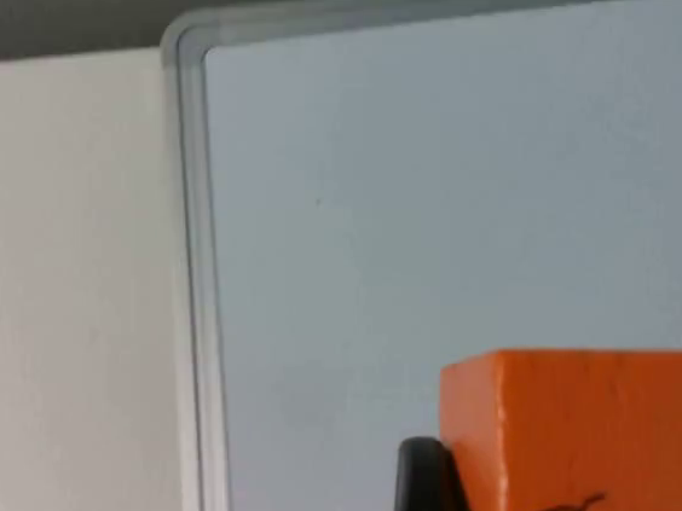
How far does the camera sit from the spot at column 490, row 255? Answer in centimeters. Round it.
33
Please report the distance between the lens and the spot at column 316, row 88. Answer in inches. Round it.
14
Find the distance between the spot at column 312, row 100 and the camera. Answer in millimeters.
350
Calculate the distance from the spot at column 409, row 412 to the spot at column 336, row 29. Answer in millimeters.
185
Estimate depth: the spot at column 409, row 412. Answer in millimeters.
309
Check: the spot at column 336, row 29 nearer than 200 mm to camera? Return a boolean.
false
